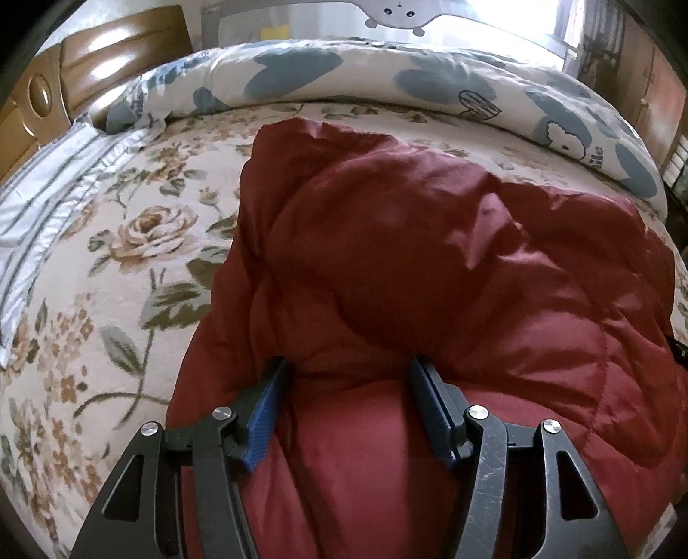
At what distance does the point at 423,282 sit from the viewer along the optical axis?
11.2cm

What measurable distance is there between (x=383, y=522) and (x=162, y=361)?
0.636ft

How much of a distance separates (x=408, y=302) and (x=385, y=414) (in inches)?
1.89

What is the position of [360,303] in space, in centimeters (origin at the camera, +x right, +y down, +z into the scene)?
(0.5, 0.5, 11.5)

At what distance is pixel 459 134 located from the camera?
40.9cm

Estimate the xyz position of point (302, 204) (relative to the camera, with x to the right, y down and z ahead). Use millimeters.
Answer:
(-21, -41, 118)

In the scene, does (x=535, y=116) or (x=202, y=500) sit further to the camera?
(x=535, y=116)

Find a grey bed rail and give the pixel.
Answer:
(399, 16)

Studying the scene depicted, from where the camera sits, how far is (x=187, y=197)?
0.29 m

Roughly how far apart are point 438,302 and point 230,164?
352mm

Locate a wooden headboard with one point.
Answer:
(107,51)

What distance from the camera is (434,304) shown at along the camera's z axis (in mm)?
113

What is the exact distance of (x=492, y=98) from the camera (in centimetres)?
39.7

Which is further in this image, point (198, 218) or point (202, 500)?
point (198, 218)

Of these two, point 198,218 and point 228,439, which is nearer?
point 228,439

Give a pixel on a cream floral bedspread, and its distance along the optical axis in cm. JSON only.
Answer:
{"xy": [128, 240], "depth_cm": 24.6}

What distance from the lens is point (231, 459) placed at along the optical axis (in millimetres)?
61

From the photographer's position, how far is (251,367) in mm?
117

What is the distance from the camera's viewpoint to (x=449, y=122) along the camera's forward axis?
0.44m

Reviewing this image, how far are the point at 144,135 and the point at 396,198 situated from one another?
0.70 m

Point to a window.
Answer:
(516,13)
